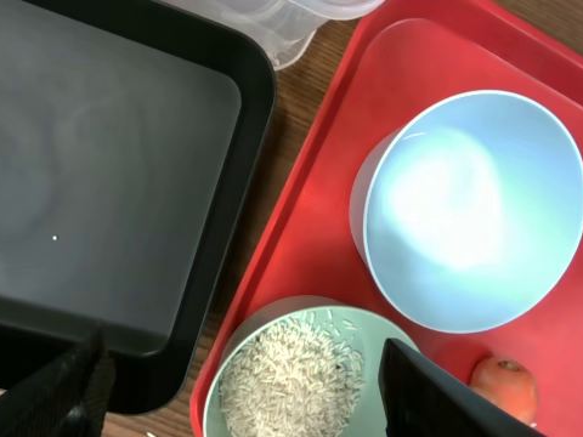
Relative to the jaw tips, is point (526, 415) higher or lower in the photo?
Lower.
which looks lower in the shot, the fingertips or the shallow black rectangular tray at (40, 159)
The fingertips.
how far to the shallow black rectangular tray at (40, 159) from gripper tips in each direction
107 mm to the left, then 10 mm up, then 128 mm forward.
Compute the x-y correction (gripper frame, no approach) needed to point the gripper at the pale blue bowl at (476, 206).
142 mm to the right, then 26 mm down.
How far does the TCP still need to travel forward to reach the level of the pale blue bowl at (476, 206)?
148 mm.
